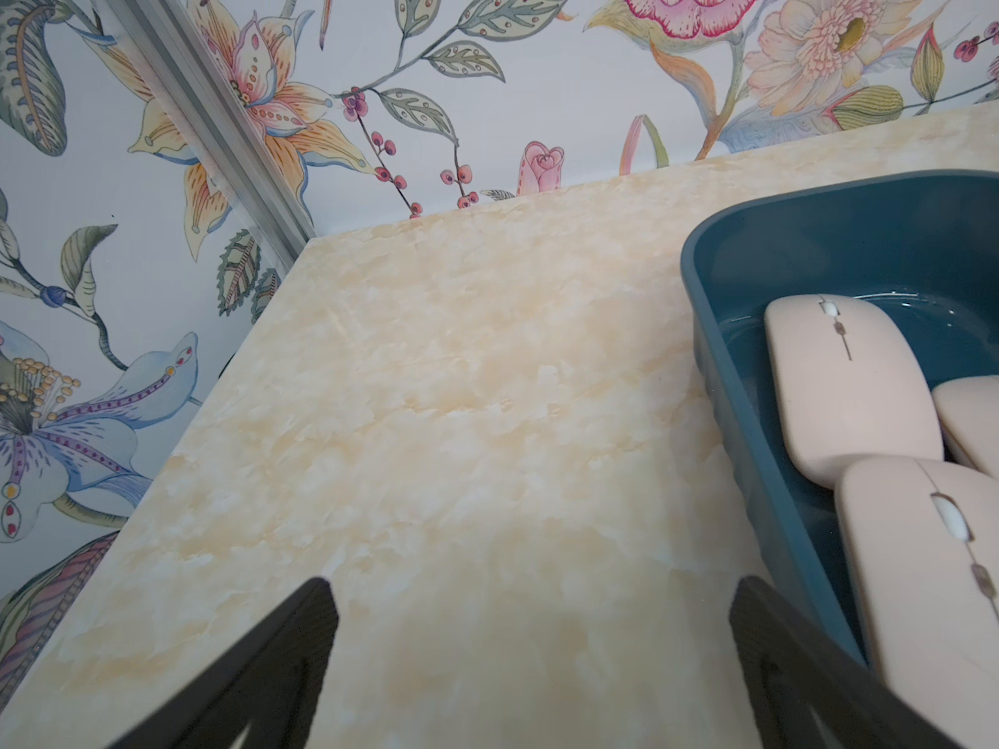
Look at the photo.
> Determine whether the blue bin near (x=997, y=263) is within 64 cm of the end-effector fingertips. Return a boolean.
True
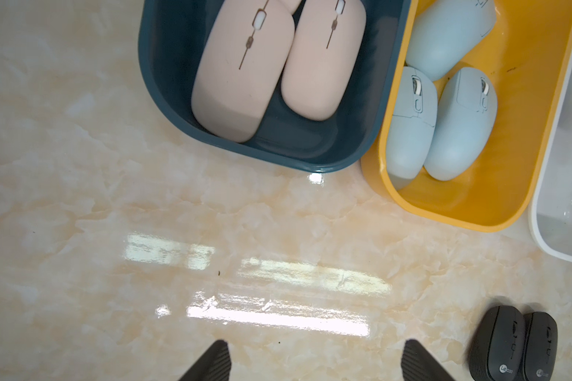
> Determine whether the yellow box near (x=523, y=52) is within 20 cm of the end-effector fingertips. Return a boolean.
False
